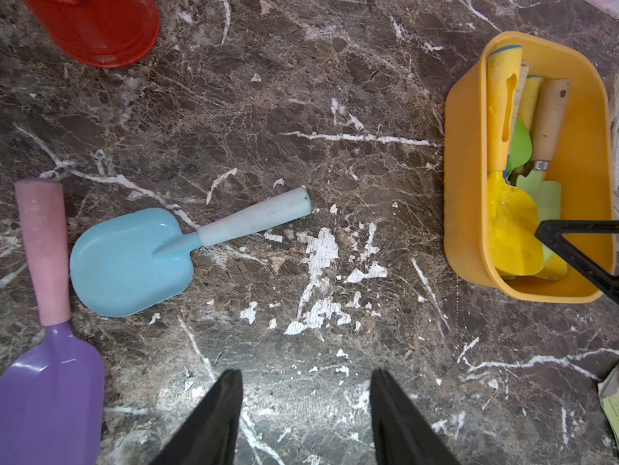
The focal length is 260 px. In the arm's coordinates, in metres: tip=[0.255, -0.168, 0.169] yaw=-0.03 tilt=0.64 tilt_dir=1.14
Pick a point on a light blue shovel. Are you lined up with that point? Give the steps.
Light blue shovel: at (130, 261)
Going straight down, the gripper lands at: (257, 311)
Offset right in the picture ≈ -0.105 m
Offset up in the picture ≈ 0.044 m
Picture right, in the arm's axes = (cos(yaw), sin(yaw)) = (cos(-0.03), sin(-0.03)) = (1.000, -0.030)
Picture up, in the arm's axes = (-sin(yaw), cos(yaw)) = (0.030, 1.000)
Move = offset right × picture right + offset up × picture up = -0.105 × (1.000, -0.030) + 0.044 × (0.030, 1.000) = (-0.104, 0.047) m
Target = tip + move = (0.255, -0.168) + (-0.104, 0.047) = (0.151, -0.121) m
Length of the move = √((-0.104)² + 0.047²) = 0.114 m
Lined up (within 0.02 m)? 0.114 ≥ 0.02, so no
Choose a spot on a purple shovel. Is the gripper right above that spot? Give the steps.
Purple shovel: at (44, 387)
Going straight down, the gripper lands at: (257, 311)
Offset right in the picture ≈ -0.158 m
Offset up in the picture ≈ -0.045 m
Picture right, in the arm's axes = (cos(yaw), sin(yaw)) = (cos(-0.03), sin(-0.03)) = (1.000, -0.030)
Picture up, in the arm's axes = (-sin(yaw), cos(yaw)) = (0.030, 1.000)
Move = offset right × picture right + offset up × picture up = -0.158 × (1.000, -0.030) + (-0.045) × (0.030, 1.000) = (-0.159, -0.040) m
Target = tip + move = (0.255, -0.168) + (-0.159, -0.040) = (0.096, -0.208) m
Length of the move = √((-0.159)² + (-0.040)²) = 0.164 m
Lined up (within 0.02 m)? 0.164 ≥ 0.02, so no
